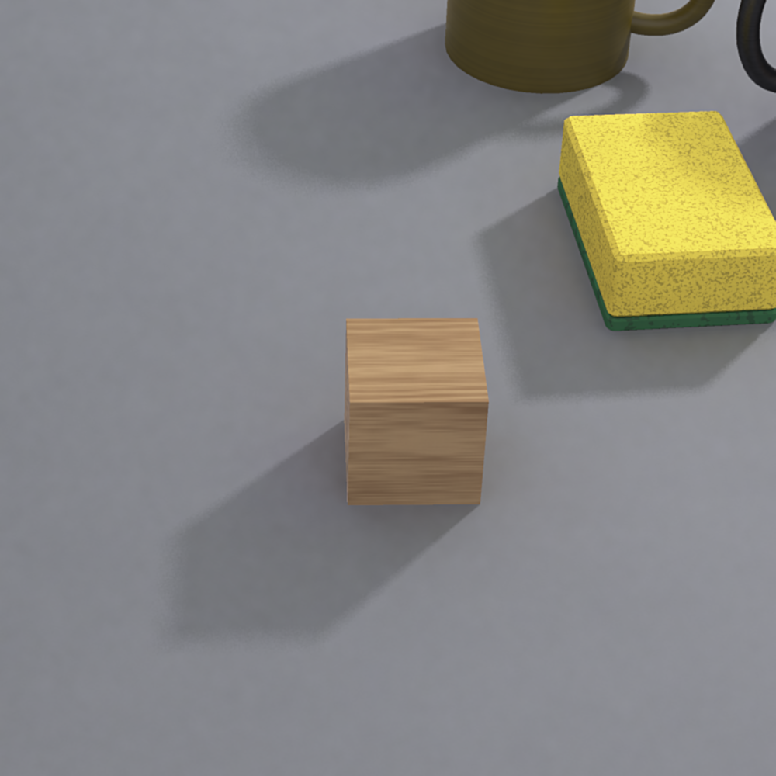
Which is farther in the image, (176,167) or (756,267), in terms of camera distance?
(176,167)

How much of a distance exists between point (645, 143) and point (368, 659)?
271 millimetres

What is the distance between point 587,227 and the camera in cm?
71.8

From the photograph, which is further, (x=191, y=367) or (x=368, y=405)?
(x=191, y=367)

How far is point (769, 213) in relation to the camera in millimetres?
700

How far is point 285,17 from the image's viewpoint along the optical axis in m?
0.881

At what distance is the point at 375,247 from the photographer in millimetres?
734

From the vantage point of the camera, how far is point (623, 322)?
0.693m

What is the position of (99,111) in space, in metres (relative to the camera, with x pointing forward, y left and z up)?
(0.809, 0.126, 0.121)

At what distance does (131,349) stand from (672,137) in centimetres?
23.3

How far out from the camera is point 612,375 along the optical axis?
0.676 metres

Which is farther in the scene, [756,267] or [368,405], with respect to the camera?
[756,267]

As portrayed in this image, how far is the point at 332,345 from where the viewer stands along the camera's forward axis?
0.684 m

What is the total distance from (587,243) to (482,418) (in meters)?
0.148

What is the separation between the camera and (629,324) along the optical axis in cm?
69.4

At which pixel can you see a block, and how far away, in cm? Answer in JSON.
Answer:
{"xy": [414, 411], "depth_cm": 59.3}

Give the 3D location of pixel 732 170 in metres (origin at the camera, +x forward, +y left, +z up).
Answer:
(0.722, -0.134, 0.085)

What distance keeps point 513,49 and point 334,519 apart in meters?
0.295
